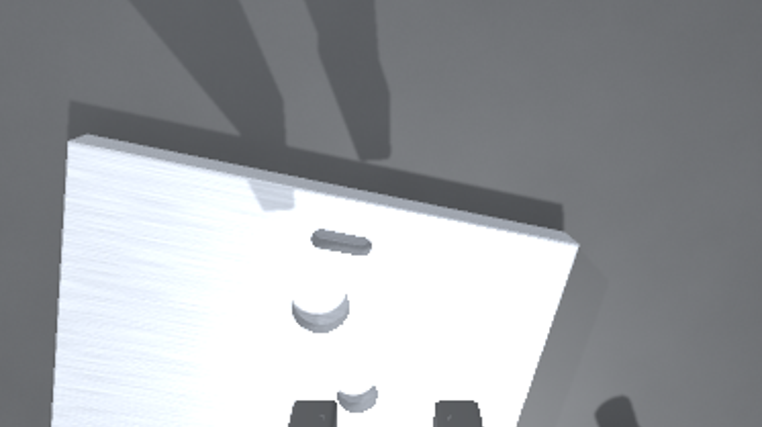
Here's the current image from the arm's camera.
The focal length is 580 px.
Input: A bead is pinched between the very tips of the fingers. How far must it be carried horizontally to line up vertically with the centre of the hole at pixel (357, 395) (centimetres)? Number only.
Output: 2.6
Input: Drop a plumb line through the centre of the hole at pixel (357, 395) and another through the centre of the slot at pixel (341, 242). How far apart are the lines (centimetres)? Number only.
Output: 4.5
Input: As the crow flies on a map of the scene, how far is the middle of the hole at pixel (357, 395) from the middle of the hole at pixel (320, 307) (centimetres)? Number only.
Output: 2.9
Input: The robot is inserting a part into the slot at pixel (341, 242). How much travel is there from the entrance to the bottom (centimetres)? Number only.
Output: 0.8
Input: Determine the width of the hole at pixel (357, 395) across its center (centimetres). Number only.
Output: 1.2
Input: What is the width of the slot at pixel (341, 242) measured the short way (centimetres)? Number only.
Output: 0.5
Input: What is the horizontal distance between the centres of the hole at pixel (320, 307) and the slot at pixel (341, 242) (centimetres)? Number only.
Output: 1.9
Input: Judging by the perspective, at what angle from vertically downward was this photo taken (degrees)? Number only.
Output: 16
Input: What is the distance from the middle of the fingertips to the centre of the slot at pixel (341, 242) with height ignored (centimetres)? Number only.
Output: 2.1
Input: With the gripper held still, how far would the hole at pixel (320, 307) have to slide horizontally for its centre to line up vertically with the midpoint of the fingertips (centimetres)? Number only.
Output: 1.4
